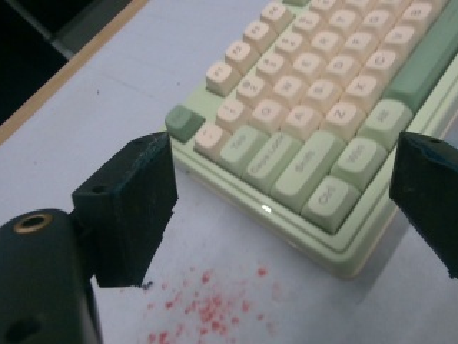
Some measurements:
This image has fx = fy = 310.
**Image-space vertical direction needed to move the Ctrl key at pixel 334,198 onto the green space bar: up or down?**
up

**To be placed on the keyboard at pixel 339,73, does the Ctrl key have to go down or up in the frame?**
up

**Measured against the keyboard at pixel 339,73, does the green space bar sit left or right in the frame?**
right

